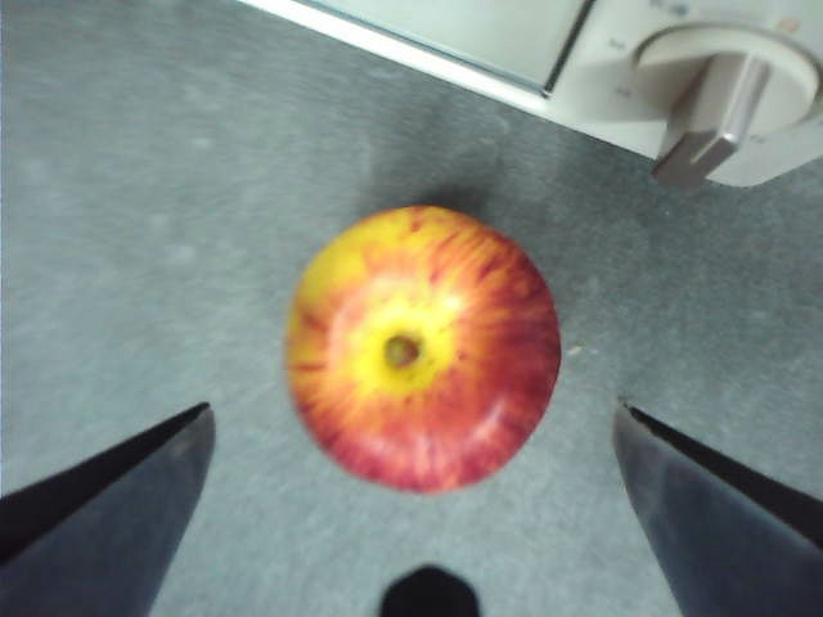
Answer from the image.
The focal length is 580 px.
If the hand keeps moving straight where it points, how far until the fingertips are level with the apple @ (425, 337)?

Estimated 7 millimeters.

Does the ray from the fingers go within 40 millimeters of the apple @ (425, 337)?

Yes.

